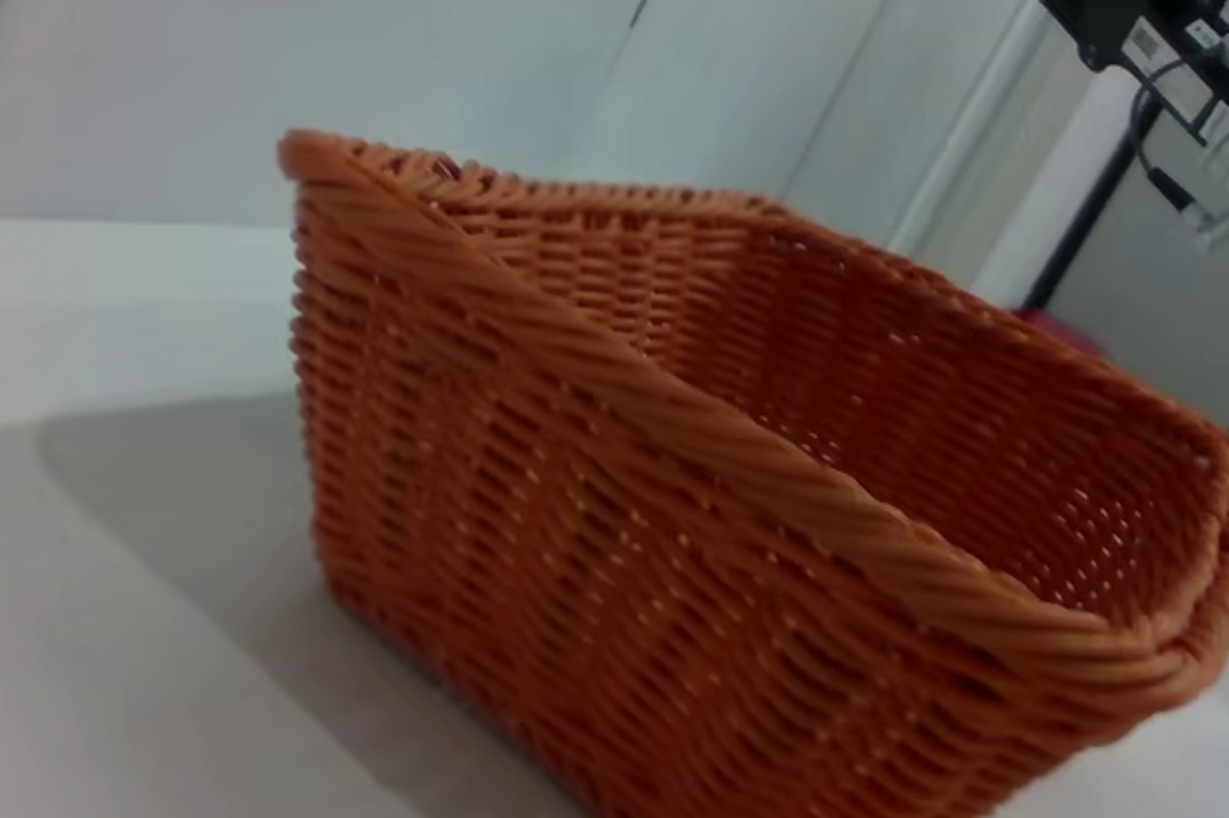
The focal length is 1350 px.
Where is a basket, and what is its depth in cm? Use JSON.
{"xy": [792, 545], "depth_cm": 26.7}
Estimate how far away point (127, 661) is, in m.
0.326
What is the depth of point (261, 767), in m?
0.314
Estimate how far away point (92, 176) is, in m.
0.524
